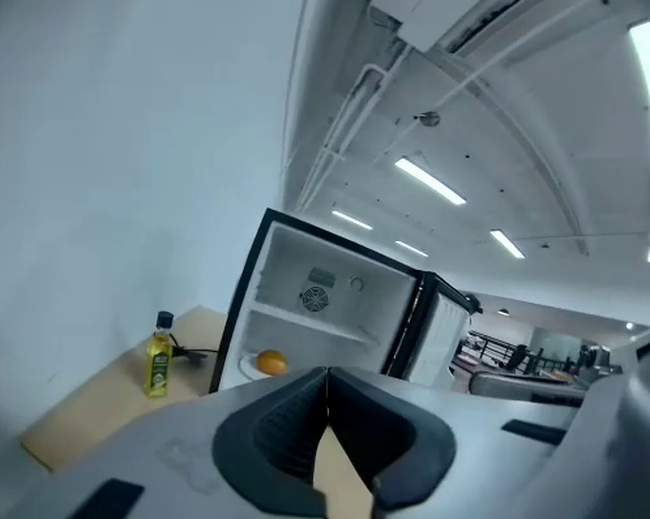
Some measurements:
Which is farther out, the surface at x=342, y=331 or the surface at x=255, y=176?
The surface at x=255, y=176.

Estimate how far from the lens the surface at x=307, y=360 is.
About 60.2 centimeters.

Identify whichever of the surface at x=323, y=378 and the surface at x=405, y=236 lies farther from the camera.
The surface at x=405, y=236.

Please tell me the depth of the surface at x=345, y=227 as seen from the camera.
About 502.0 centimeters.

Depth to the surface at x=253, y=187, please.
About 125.7 centimeters.

